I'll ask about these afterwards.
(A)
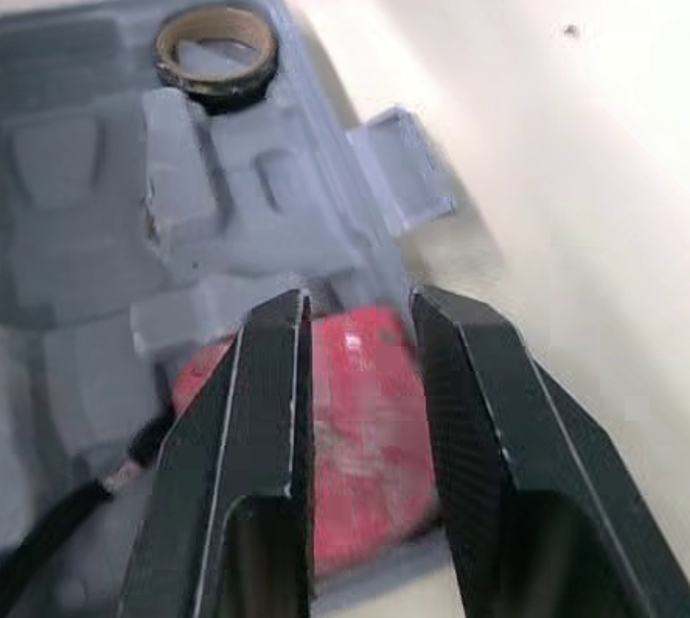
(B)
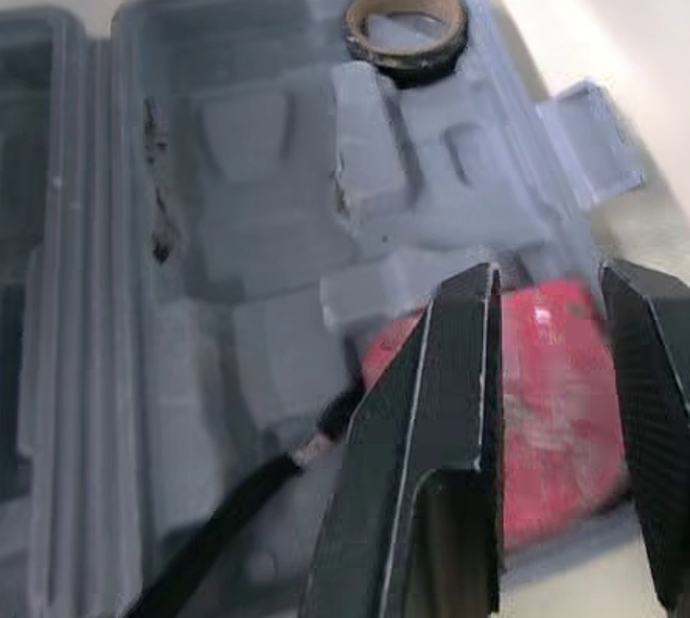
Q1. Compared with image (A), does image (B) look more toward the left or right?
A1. left

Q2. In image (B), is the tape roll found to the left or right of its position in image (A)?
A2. right

